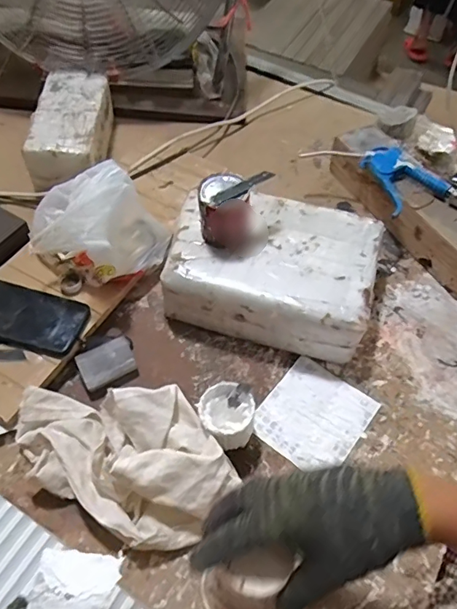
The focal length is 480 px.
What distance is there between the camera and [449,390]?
0.618m

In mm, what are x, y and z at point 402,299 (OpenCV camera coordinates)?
(253, -7, 704)

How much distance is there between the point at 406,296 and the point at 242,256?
0.840ft

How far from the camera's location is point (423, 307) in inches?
27.31

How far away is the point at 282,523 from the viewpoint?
0.358 m

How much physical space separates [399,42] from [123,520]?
2398mm

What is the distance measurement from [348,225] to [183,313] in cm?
25.5

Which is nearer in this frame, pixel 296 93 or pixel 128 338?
pixel 128 338

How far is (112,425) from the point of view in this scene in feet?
1.774

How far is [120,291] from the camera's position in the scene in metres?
0.680

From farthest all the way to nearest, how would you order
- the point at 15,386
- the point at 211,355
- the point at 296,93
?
1. the point at 296,93
2. the point at 211,355
3. the point at 15,386

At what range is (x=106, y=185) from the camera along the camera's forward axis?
26.14 inches

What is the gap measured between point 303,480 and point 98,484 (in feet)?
0.834

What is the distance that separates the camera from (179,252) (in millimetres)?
638

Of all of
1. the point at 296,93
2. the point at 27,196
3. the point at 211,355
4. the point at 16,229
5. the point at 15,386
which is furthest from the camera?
the point at 296,93

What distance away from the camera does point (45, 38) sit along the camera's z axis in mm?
852

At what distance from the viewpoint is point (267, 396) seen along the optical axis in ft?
2.036

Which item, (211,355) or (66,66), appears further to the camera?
(66,66)

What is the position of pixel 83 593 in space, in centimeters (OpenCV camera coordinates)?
(-10.1, 20.1, 33.7)

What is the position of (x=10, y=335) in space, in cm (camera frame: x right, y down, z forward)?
(-27.7, 3.9, 61.6)

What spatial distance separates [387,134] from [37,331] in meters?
0.655

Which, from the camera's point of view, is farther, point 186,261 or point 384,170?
point 384,170

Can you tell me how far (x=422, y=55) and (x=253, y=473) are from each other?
2545 millimetres
